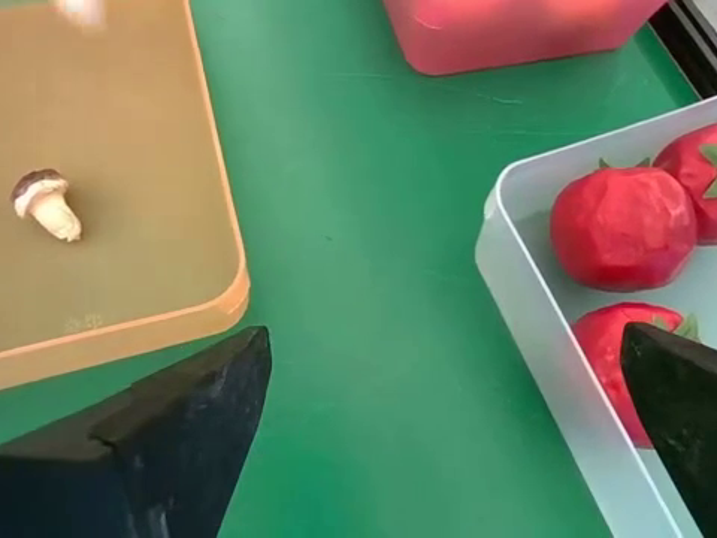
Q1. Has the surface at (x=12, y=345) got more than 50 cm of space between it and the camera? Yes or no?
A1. No.

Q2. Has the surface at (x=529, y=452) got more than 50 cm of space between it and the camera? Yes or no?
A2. No.

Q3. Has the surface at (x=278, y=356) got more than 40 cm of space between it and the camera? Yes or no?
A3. No.

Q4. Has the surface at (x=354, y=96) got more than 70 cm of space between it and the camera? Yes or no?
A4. No.

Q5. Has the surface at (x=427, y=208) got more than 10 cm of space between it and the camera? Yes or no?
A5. Yes.

